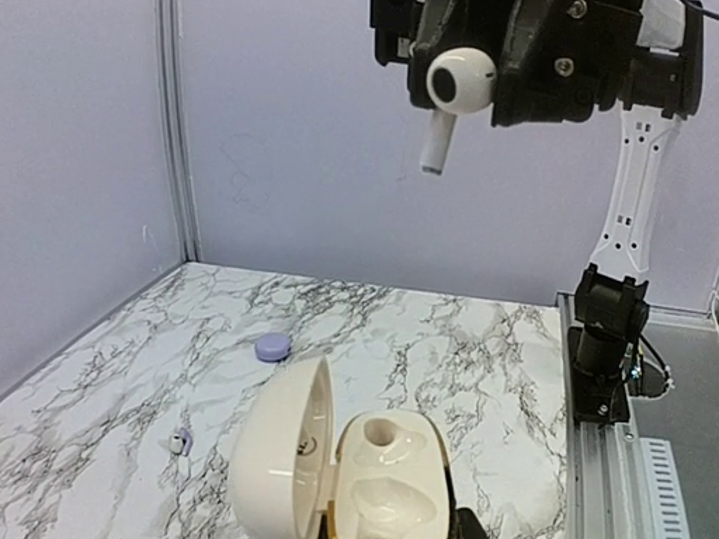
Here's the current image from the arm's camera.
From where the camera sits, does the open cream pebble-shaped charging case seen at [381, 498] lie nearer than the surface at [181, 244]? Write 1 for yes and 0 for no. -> 1
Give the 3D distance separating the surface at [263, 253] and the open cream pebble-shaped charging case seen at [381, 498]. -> Approx. 0.865 m.
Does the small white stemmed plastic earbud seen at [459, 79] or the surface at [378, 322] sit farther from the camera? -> The surface at [378, 322].
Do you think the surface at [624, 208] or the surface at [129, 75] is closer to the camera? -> The surface at [624, 208].
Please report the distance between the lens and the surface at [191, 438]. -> Approx. 0.477 m.
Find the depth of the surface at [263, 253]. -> Approx. 0.920 m.
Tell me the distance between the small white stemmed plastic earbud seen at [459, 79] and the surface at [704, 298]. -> Approx. 0.799 m.
